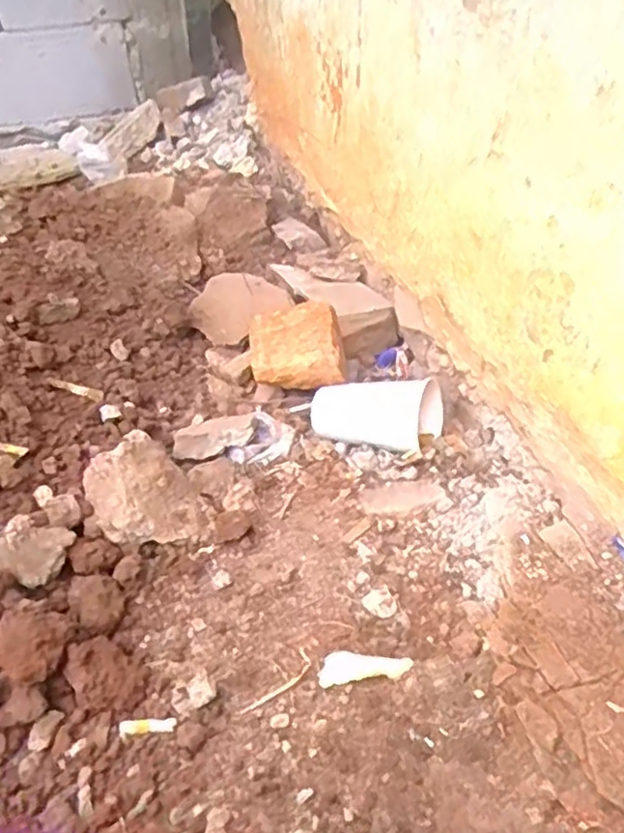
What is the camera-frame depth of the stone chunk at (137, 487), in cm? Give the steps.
Opposite edges: (127, 433), (200, 539)
Physical span across the view ≈ 12.5 cm
Span in pixels = √((200 − 127)² + (539 − 433)²) = 129 px
Focal length ≈ 660 px
Distance = focal length × physical span / span in pixels = 660 × 12.5 / 129 = 64.0 cm
